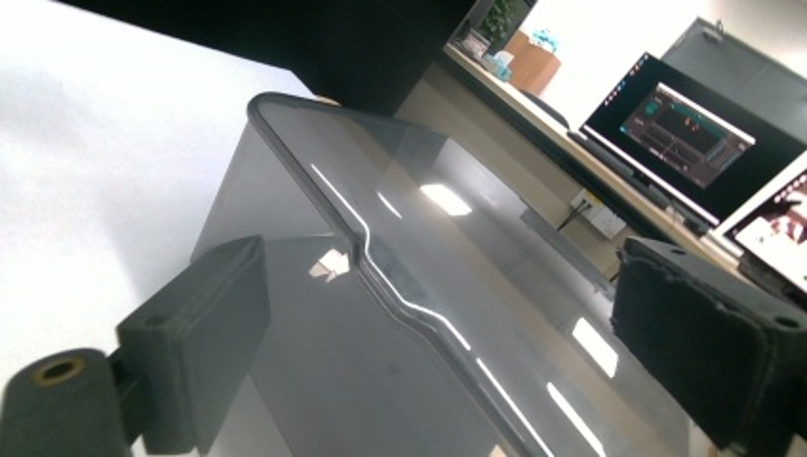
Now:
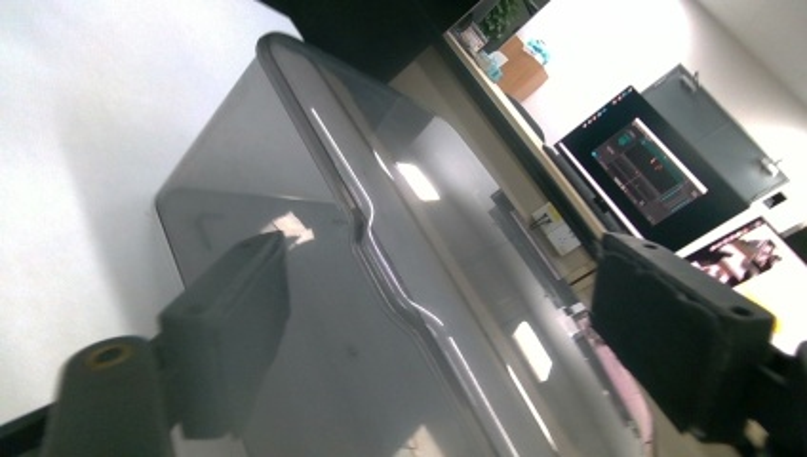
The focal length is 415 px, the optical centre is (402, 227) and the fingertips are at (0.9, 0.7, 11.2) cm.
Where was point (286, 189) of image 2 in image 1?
[312, 228]
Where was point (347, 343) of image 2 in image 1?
[386, 362]
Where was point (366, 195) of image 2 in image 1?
[363, 222]
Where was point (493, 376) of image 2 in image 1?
[519, 373]
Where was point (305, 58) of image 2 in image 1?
[297, 110]
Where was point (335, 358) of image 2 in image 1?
[378, 377]
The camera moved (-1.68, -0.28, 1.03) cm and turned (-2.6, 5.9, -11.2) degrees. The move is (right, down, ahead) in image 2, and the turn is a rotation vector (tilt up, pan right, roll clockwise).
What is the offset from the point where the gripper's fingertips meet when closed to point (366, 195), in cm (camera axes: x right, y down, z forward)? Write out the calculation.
In image 1: (363, 222)
Lens distortion: small
Without the rotation = (363, 222) rotated by (2.6, -5.9, 11.2) degrees = (323, 191)
Disparity in x = 323 - 366 = -43 px
Pixels from centre = 323 - 402 = -79 px
Depth = (focal length * move right - pixels from centre * move ahead) / disparity = (415 * (-1.68) - (-79) * 1.03) / (-43) = (-697.2 - (-81.37)) / (-43) = -615.83 / (-43) = 14.3 cm
Right of the camera = (x - centre x) * depth / focal length = (366 - 402) * 14.3 / 415 = -1.2 cm
Down from the camera = (y - centre y) * depth / focal length = (195 - 227) * 14.3 / 415 = -1.1 cm
Offset = (right, down, depth) - fingertips = (-1.2, -1.1, 14.3) - (0.9, 0.7, 11.2) = (-2.1, -1.8, 3.1) cm
If I closed now, would that point be between the fingertips? no
